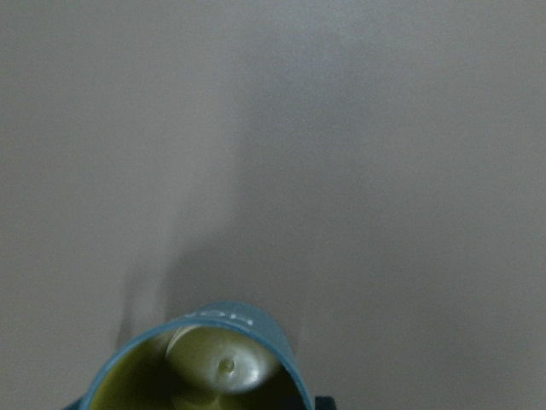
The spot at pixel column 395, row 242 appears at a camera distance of 9.5 inches.
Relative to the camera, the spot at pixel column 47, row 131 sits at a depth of 9.8 inches.
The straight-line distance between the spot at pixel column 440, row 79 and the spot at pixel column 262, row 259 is 6.5 inches.
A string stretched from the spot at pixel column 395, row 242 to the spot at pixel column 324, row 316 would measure 2.5 inches.
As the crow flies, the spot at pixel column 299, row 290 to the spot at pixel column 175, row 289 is 2.9 inches.
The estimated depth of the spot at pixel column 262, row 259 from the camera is 9.4 inches.
